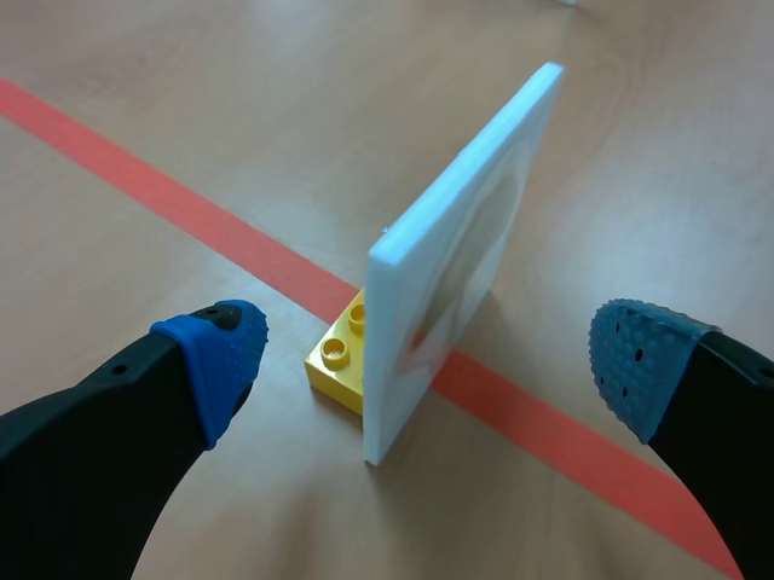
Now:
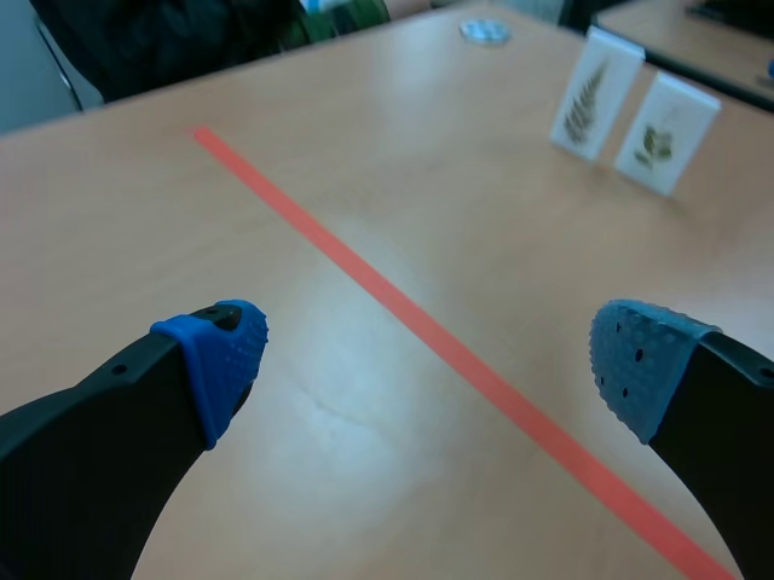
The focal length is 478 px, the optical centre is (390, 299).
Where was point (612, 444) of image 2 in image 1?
[549, 362]
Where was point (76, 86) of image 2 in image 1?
out of view
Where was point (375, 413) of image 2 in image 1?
hidden
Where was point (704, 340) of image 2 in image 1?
on the gripper
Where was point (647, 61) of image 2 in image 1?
out of view
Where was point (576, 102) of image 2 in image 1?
out of view
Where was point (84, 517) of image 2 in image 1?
on the gripper
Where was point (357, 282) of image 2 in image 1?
[112, 186]
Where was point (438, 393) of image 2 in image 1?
hidden
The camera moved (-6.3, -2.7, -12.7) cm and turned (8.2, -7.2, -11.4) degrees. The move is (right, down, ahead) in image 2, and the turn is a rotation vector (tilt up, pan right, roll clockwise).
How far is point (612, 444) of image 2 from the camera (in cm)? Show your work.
Same point in image 1: (549, 362)
Lens distortion: small
Corrected for the turn = (549, 362) rotated by (-8.2, 7.2, 11.4) degrees = (601, 478)
Disparity in y = 478 - 444 = 34 px
Pixels from centre = 478 - 299 = 179 px
Depth = (focal length × move down - pixels from centre × move ahead) / disparity = (478 × (-2.7) - 179 × (-12.7)) / 34 = (-1290.6 - (-2273.3)) / 34 = 982.7 / 34 = 28.9 cm
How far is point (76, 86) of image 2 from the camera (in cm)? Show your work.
Same point in image 1: out of view, so can't triangulate
Estimated depth ≈ 85.2 cm
